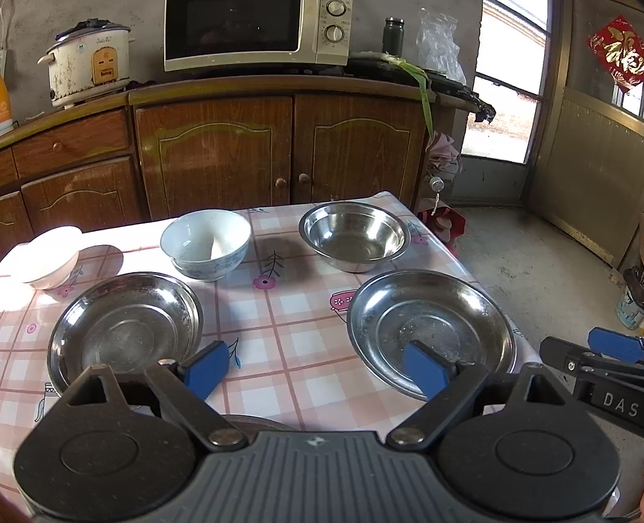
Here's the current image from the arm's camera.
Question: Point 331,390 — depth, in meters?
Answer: 0.293 m.

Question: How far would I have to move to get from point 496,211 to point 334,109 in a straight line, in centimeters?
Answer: 159.7 cm.

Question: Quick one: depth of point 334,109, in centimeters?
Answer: 67.9 cm.

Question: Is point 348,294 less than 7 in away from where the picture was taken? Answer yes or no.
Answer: No.

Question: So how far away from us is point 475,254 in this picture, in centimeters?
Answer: 134.5 cm.

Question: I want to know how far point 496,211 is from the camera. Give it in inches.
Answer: 71.1 in.

